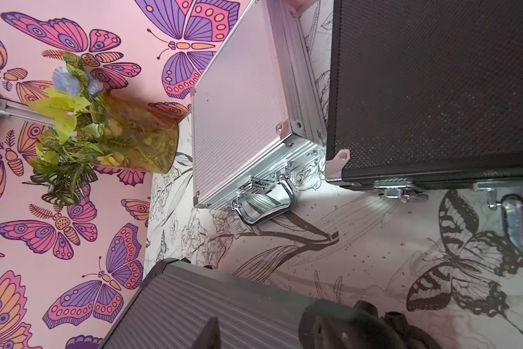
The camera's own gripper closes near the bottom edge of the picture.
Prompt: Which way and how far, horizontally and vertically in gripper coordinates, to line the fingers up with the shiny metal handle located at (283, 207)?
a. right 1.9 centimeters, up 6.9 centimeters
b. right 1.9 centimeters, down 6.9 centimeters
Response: b

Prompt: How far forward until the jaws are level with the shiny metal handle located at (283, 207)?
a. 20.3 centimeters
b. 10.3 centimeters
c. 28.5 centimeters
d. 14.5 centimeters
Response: a

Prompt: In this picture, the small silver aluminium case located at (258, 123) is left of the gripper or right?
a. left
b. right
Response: a

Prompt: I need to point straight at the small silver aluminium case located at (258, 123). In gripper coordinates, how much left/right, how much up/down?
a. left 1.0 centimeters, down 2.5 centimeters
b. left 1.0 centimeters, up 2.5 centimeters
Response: b

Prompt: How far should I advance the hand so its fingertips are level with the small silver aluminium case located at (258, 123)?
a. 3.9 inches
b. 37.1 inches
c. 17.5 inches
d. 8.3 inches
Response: d

